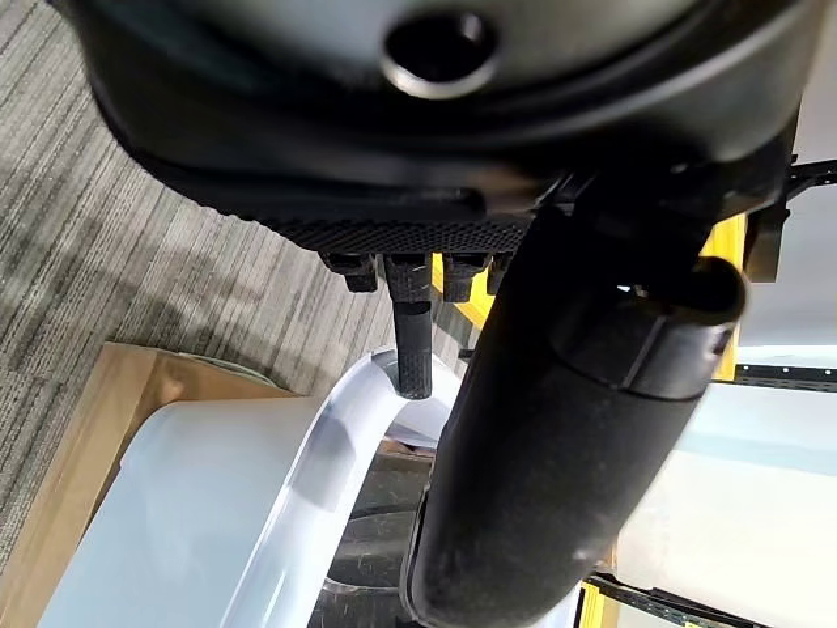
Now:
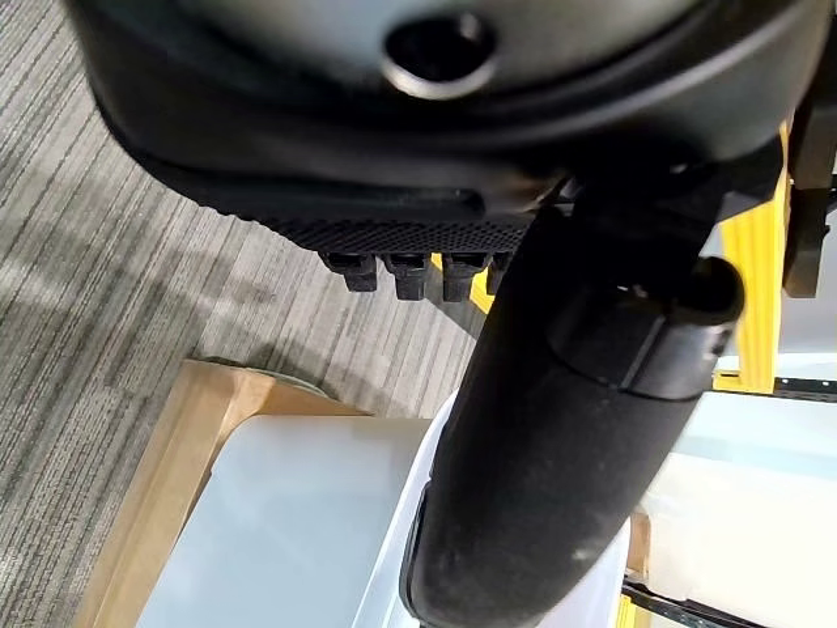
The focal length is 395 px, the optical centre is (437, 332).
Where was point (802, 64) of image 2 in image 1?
on the gripper
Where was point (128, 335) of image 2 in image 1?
[37, 314]
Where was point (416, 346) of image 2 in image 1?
[377, 333]
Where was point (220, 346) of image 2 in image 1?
[148, 328]
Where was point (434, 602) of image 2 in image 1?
on the gripper
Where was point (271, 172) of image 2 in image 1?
on the gripper
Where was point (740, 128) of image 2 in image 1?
on the gripper
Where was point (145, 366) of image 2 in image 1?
[58, 349]
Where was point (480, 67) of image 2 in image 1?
on the gripper
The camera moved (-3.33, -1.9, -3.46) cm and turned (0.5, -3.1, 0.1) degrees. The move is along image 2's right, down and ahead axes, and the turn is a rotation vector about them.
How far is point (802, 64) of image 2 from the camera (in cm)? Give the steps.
Same point in image 1: it moves with the camera, so can't triangulate
Depth: about 4.2 cm
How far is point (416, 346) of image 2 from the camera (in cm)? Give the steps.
Same point in image 1: (377, 333)
Lens distortion: small
Without the rotation = (377, 333) rotated by (-0.5, 3.1, -0.1) degrees = (399, 337)
Shift in x = 399 - 416 = -17 px
Pixels from centre = 399 - 437 = -38 px
Depth = (focal length * move right - pixels from centre * move ahead) / shift = (395 * (-3.33) - (-38) * (-3.46)) / (-17) = (-1315.35 - 131.48) / (-17) = -1446.83 / (-17) = 85.1 cm
